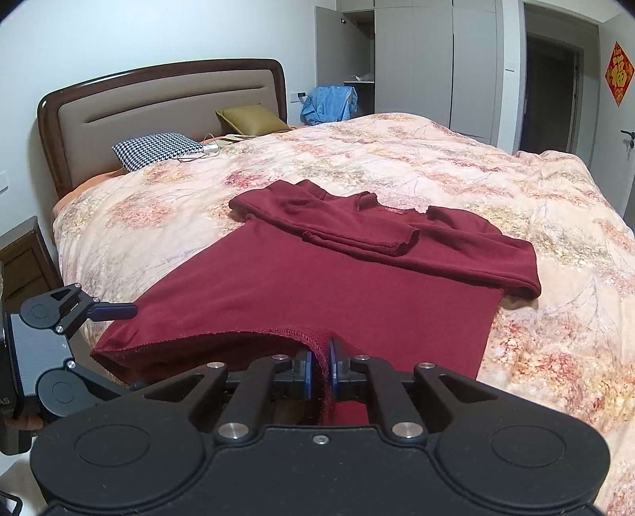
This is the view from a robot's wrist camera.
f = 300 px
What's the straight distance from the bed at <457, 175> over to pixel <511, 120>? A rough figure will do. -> 2.1 m
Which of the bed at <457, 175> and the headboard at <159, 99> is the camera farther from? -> the headboard
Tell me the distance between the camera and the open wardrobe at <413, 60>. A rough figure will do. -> 2.3 m
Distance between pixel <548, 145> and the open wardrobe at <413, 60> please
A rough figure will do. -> 2.3 m
